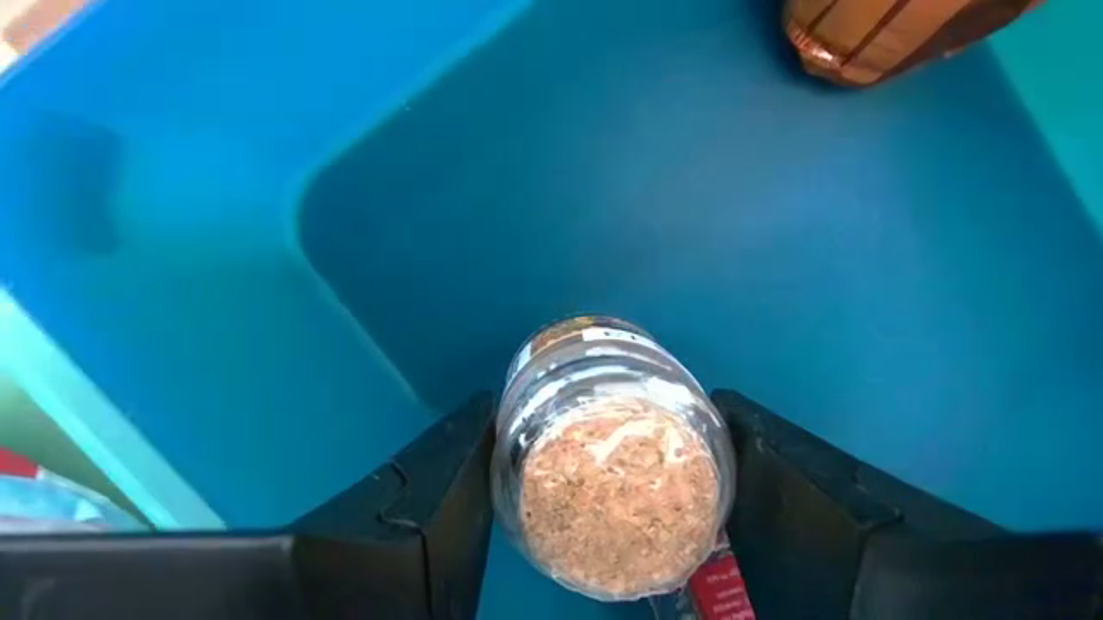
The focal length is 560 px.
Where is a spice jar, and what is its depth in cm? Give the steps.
Location: (614, 453)
Endpoints: (493, 458), (733, 458)
Apparent span = 733 - 493 = 240 px
Actual span ~ 3.6 cm
Distance = focal length * actual span / apparent span = 560 * 3.6 / 240 = 8.4 cm
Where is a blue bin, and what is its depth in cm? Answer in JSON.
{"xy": [331, 186], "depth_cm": 13.4}
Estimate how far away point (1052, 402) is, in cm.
14.8
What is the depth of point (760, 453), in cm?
8.1
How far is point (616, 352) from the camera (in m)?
0.09
